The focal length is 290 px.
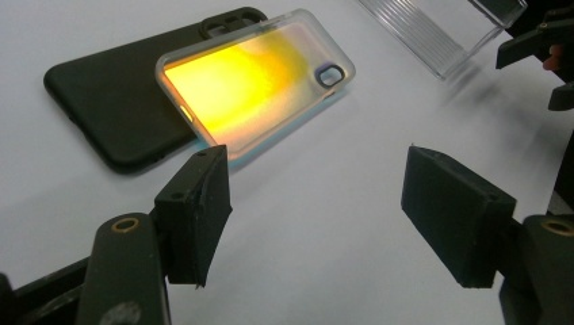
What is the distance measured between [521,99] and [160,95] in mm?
417

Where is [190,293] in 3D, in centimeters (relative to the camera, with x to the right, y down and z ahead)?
(-4.8, 6.5, 14.5)

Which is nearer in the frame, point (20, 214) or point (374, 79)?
point (20, 214)

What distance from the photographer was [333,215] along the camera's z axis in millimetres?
195

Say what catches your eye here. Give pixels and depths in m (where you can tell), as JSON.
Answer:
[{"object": "clear tray", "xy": [433, 26]}, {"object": "yellow case", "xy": [257, 81], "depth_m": 0.208}, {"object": "black case", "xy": [115, 102], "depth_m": 0.166}]

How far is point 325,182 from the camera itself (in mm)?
205

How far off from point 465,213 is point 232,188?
0.13 meters

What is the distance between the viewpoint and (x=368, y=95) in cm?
26.4

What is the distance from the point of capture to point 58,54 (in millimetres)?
177

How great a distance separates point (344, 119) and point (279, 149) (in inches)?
2.68

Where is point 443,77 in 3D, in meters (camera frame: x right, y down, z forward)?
(0.172, -0.093, 0.321)

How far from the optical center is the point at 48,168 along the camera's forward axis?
0.484 ft

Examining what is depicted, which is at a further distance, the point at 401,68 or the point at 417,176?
the point at 401,68

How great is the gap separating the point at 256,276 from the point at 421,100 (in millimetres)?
234

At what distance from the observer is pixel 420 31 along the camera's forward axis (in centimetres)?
34.8

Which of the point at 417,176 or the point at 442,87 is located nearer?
the point at 417,176

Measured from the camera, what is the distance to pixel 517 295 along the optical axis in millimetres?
64

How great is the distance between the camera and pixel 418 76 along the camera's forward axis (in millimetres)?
307
